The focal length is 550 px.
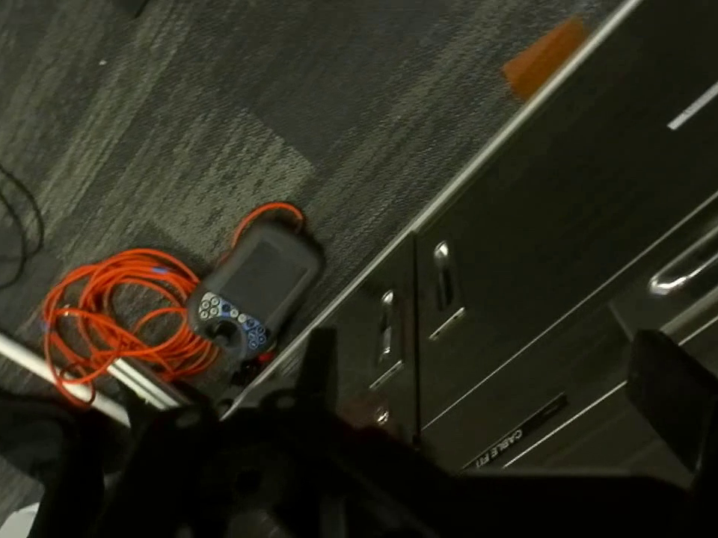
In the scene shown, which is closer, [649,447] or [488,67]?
[649,447]

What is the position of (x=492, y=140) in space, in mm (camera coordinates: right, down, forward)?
(213, -204, 866)

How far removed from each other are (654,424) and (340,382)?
59.7cm

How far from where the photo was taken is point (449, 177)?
967 millimetres

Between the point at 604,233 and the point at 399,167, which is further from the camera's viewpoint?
the point at 399,167

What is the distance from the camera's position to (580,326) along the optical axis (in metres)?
0.396

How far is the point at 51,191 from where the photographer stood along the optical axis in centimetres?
98.5

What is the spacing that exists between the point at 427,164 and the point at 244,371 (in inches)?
21.97

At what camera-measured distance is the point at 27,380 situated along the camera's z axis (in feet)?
3.985

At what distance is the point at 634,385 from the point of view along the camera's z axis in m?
0.155

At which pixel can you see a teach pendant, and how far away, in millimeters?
[264, 273], 1048 millimeters

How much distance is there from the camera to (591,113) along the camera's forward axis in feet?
2.066

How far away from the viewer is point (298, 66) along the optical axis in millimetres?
891

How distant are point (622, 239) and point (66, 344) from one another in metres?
1.091

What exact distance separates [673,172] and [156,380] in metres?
1.005

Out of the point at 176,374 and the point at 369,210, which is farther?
the point at 176,374

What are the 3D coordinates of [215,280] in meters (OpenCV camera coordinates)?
(-0.272, 0.022, 1.054)

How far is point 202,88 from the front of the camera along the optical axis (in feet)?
2.951
